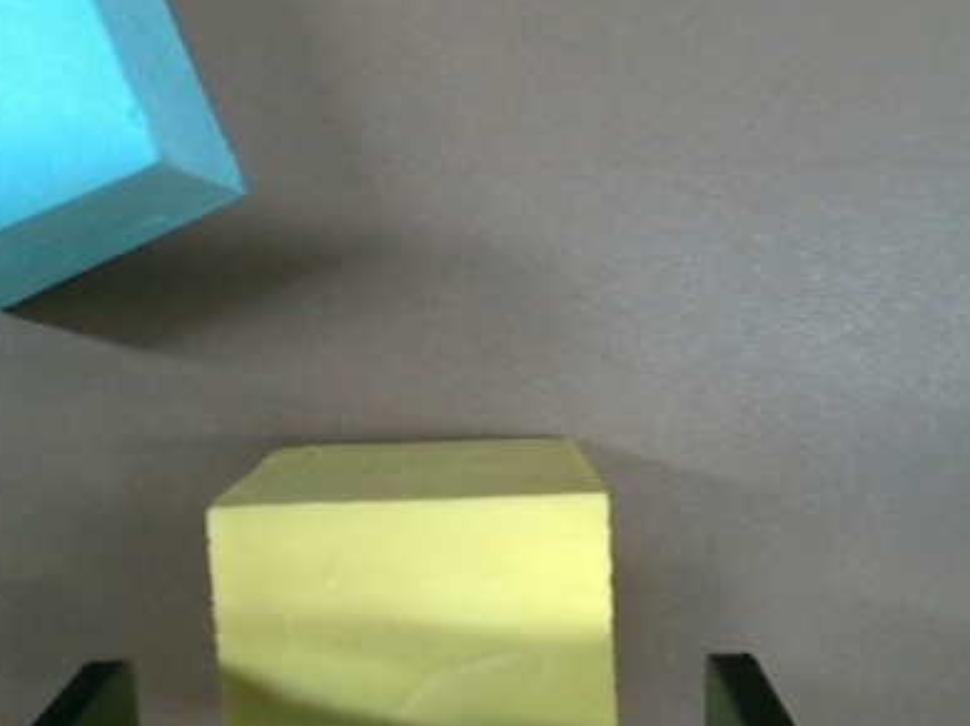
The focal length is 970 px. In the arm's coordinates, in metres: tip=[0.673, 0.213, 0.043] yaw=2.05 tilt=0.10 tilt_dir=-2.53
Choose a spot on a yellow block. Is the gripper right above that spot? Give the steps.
Yellow block: pixel (420, 677)
Where the gripper would land: (423, 669)
Offset right in the picture ≈ 0.000 m
Offset up in the picture ≈ 0.003 m
Picture right, in the arm's axes = (cos(yaw), sin(yaw)) = (cos(2.05), sin(2.05)) = (-0.461, 0.887)
Picture up, in the arm's axes = (-sin(yaw), cos(yaw)) = (-0.887, -0.461)
Move = offset right × picture right + offset up × picture up = 0.000 × (-0.461, 0.887) + 0.003 × (-0.887, -0.461) = (-0.003, -0.001) m
Target = tip + move = (0.673, 0.213) + (-0.003, -0.001) = (0.670, 0.212) m
Length of the move = √((-0.003)² + (-0.001)²) = 0.003 m
Lined up (within 0.02 m)? 0.003 < 0.02, so yes
